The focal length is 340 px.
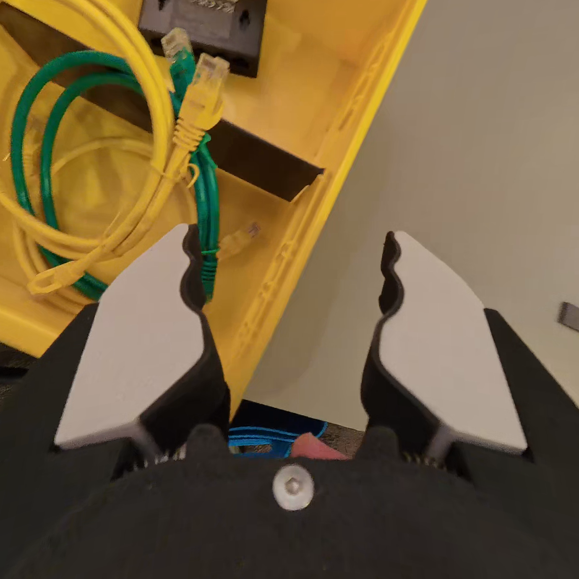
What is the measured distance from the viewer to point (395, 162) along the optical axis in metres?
0.265

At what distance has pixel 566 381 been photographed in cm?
28.1

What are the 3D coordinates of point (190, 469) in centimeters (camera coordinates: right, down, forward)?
(-1.5, 2.7, 5.4)

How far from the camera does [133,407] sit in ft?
0.216

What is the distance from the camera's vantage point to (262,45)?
24.5 cm

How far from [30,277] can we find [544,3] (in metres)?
0.488

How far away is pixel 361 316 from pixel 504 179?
17.5 centimetres

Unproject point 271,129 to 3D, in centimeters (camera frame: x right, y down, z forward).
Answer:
(-1.4, -12.4, 24.8)

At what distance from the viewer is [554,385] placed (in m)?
0.071

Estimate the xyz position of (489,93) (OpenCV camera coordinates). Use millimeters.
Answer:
(177, -175, 280)

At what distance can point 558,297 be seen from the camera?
283 mm

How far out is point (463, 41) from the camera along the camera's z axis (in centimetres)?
27.8

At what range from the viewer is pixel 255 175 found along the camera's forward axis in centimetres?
21.9

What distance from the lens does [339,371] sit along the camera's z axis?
0.253 metres

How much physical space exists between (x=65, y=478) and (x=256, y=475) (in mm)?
31
